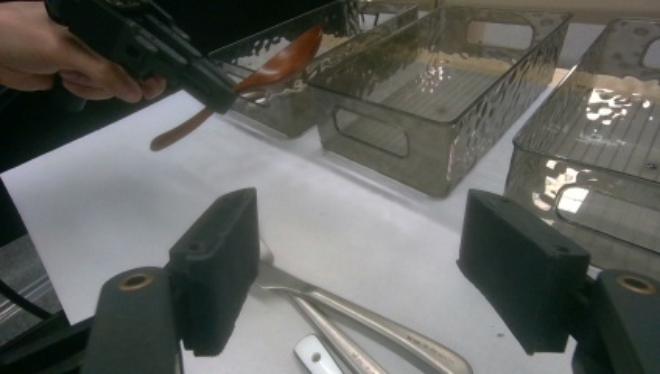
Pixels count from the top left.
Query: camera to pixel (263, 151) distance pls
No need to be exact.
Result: 15 in
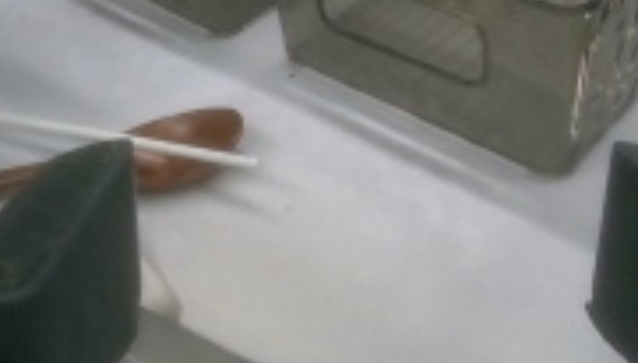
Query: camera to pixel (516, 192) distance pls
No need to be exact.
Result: 12 in
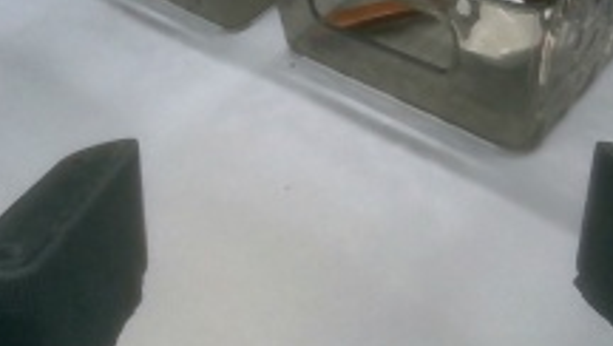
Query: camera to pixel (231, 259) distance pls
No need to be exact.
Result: 10 in
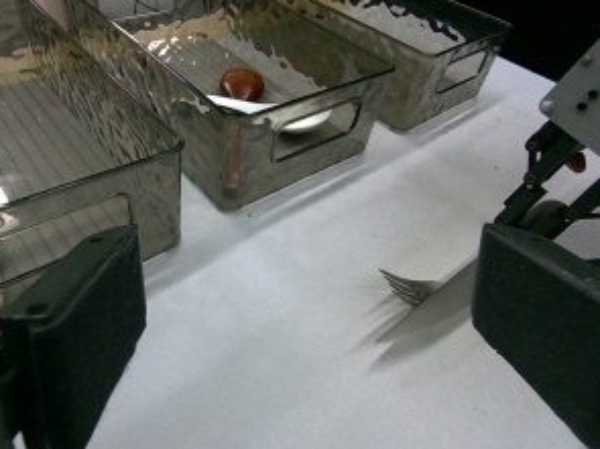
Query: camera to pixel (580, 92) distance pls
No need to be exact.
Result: 9 in
